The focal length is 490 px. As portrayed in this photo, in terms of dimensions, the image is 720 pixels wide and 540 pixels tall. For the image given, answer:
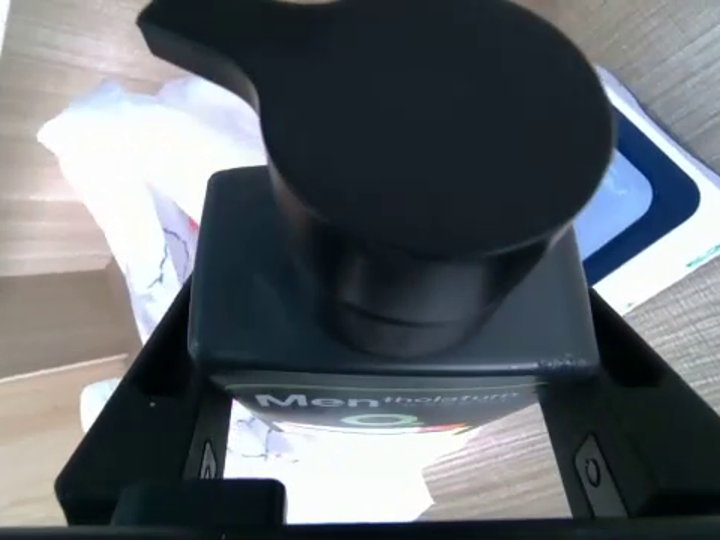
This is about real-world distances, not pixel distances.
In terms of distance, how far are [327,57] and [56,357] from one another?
72.7 cm

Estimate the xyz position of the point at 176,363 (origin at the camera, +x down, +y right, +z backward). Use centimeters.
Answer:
(1.7, -3.3, -8.6)

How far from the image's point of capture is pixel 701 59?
0.789ft

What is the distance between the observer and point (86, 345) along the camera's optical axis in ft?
2.194

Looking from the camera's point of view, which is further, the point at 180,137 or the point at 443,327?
the point at 180,137

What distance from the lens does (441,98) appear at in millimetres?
52

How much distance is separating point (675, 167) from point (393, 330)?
0.705ft

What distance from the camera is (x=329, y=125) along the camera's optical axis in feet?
0.164

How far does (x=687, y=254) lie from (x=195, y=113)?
28.7cm

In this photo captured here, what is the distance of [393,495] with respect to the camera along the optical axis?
0.266 m

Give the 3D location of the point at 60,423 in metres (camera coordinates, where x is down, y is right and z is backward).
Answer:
(0.203, -0.395, -0.610)

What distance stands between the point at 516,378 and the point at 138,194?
0.319 m

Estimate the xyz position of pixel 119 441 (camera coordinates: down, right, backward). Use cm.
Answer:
(2.6, -3.7, -7.1)

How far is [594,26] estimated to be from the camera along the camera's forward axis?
26.7cm

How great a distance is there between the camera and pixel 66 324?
663mm

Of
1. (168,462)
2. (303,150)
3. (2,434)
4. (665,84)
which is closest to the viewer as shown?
(303,150)

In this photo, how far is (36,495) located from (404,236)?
0.706 m

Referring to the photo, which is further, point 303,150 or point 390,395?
point 390,395

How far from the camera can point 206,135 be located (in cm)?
30.5

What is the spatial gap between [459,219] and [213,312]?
1.70 inches

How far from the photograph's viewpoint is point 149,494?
61 millimetres

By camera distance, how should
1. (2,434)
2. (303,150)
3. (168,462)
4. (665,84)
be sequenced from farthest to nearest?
(2,434), (665,84), (168,462), (303,150)

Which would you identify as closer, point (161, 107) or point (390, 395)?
point (390, 395)
